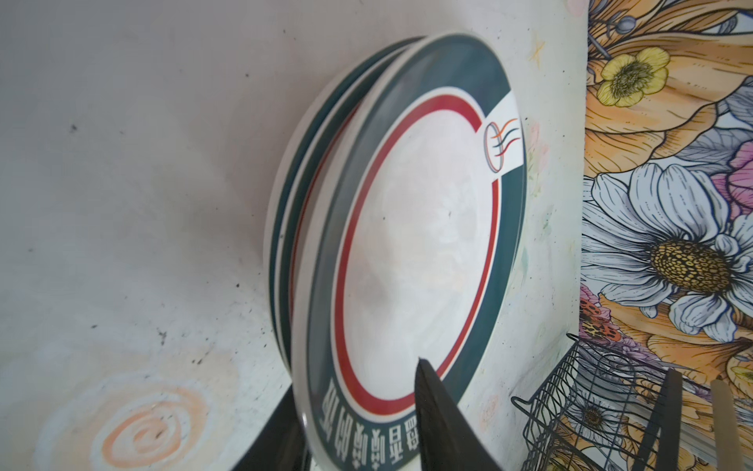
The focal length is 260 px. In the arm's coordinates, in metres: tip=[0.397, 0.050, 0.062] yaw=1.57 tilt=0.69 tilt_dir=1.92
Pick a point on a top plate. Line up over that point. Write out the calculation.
Top plate: at (419, 245)
Where the gripper would land: (300, 314)
Offset right in the image ≈ 0.060 m
Offset up in the image ≈ 0.028 m
Image right, in the arm's axes = (cos(yaw), sin(yaw)) = (cos(1.57), sin(1.57)) = (0.001, 1.000)
Image up, in the arm's axes = (-sin(yaw), cos(yaw)) = (-1.000, 0.001)
Move = offset right × image right + offset up × image up = 0.060 × (0.001, 1.000) + 0.028 × (-1.000, 0.001) = (-0.028, 0.060) m
Goal = tip + move = (0.397, 0.050) + (-0.028, 0.060) = (0.369, 0.110) m
Distance to move = √((-0.028)² + 0.060²) = 0.066 m
Lined up before moving (within 0.02 m)? 0.066 ≥ 0.02, so no
